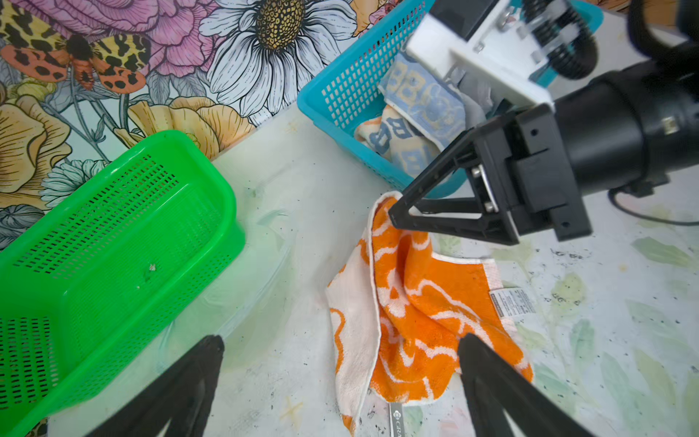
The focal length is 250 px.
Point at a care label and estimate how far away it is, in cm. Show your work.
Pixel: (513, 302)
Edge pixels: (494, 306), (531, 298)
Size in pixels = √((531 − 494)² + (306 − 298)²) = 38 px
Actual size ≈ 4.4 cm
Distance from the camera = focal length × actual size ÷ size in pixels = 250 × 4.4 ÷ 38 = 28.9 cm
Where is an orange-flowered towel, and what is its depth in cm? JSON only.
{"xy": [409, 298], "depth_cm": 24.7}
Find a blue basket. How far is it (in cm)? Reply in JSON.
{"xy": [340, 99], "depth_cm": 41.3}
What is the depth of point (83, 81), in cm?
35.1
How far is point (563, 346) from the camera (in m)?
0.26
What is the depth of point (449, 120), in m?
0.34
